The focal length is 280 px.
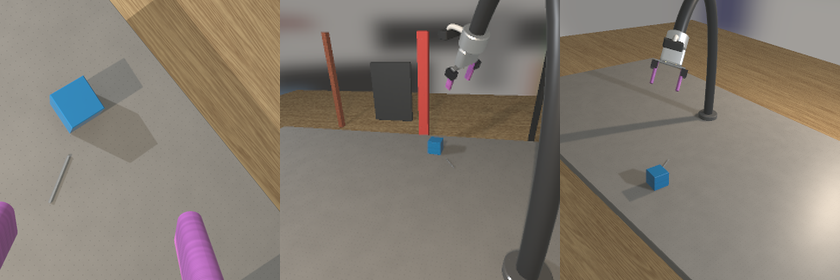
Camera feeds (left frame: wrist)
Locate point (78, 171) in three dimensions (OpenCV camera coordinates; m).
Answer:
(-0.096, 0.049, 0.422)

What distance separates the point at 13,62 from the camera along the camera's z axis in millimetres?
408

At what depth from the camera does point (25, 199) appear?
395mm

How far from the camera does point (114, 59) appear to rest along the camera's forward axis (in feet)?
1.504

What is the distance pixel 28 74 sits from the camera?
0.413 meters

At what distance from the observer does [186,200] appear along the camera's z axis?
47.3 centimetres

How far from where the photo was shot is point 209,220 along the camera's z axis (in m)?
0.482

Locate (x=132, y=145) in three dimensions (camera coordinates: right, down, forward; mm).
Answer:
(-13, 10, 454)

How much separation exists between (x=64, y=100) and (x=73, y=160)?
0.324ft

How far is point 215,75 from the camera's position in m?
1.446

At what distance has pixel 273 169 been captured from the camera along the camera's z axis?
1495 millimetres

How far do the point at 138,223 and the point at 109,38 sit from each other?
306mm

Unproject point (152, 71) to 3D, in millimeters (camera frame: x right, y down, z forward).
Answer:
(20, -118, 478)

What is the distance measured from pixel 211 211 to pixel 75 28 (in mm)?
379

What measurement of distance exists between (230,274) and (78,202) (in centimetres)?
28.5

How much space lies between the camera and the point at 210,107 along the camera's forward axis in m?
1.419

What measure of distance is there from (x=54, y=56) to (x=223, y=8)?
1336mm
